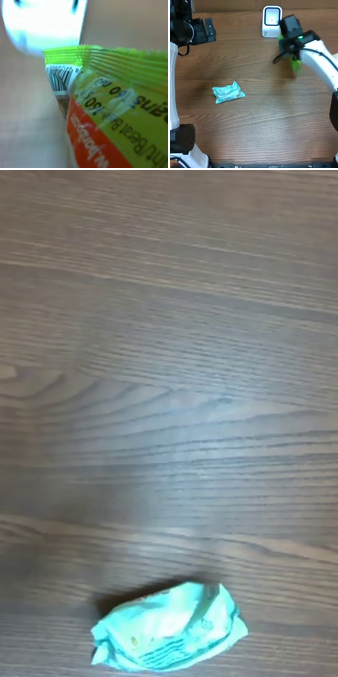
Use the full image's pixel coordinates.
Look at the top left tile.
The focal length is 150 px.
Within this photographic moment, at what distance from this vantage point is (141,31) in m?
0.214

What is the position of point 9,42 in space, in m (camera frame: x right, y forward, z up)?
(-0.097, 0.214, 0.056)

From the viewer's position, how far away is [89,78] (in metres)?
0.084

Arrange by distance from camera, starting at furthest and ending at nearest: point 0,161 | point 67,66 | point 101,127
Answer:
point 0,161 > point 67,66 > point 101,127

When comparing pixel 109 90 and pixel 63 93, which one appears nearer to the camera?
pixel 109 90

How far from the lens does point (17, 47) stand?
0.213 m

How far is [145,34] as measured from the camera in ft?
0.699

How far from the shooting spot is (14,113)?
204mm

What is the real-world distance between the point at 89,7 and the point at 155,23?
0.100 metres

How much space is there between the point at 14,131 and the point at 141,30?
22.0 centimetres

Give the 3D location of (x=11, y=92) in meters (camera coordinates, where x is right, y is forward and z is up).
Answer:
(-0.092, 0.207, -0.011)

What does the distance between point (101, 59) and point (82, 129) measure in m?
0.039

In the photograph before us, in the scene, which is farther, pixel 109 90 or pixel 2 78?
pixel 2 78

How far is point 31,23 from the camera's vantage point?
0.201 m

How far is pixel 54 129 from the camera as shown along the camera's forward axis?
20.1 cm

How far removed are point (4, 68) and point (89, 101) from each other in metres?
0.176

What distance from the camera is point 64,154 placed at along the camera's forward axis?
19.7 centimetres
